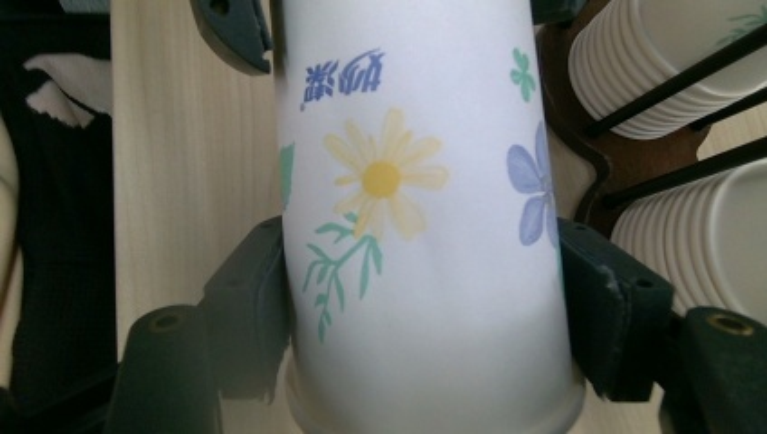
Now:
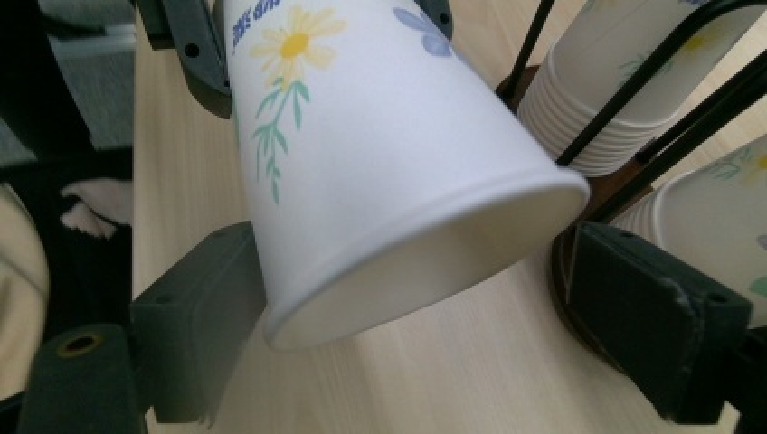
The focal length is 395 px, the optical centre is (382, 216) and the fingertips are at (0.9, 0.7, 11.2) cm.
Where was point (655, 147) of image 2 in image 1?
[715, 116]
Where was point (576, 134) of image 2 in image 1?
[639, 92]
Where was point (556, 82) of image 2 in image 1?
[636, 22]
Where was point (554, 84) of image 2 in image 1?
[633, 24]
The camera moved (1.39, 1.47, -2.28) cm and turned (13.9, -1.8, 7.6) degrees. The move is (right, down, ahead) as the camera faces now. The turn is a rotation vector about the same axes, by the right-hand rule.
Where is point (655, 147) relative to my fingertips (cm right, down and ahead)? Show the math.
In image 1: (715, 116)
Lens distortion: small
Corrected for the turn = (715, 116) rotated by (-13.9, 1.8, -7.6) degrees = (712, 170)
Disparity in x = 712 - 655 = 57 px
Pixels from centre = 712 - 382 = 330 px
Depth = (focal length * move right - pixels from centre * move ahead) / disparity = (395 * 1.39 - 330 * (-2.28)) / 57 = (549.05 - (-752.4)) / 57 = 1301.45 / 57 = 22.8 cm
Right of the camera = (x - centre x) * depth / focal length = (655 - 382) * 22.8 / 395 = 15.8 cm
Down from the camera = (y - centre y) * depth / focal length = (147 - 216) * 22.8 / 395 = -4.0 cm
Offset = (right, down, depth) - fingertips = (15.8, -4.0, 22.8) - (0.9, 0.7, 11.2) = (14.9, -4.7, 11.6) cm
Between the fingers? no
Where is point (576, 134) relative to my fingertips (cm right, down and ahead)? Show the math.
In image 1: (639, 92)
Lens distortion: small
Corrected for the turn = (639, 92) rotated by (-13.9, 1.8, -7.6) degrees = (630, 158)
Disparity in x = 630 - 576 = 54 px
Pixels from centre = 630 - 382 = 248 px
Depth = (focal length * move right - pixels from centre * move ahead) / disparity = (395 * 1.39 - 248 * (-2.28)) / 54 = (549.05 - (-565.44)) / 54 = 1114.49 / 54 = 20.6 cm
Right of the camera = (x - centre x) * depth / focal length = (576 - 382) * 20.6 / 395 = 10.1 cm
Down from the camera = (y - centre y) * depth / focal length = (134 - 216) * 20.6 / 395 = -4.3 cm
Offset = (right, down, depth) - fingertips = (10.1, -4.3, 20.6) - (0.9, 0.7, 11.2) = (9.2, -5.0, 9.4) cm
Between the fingers? no
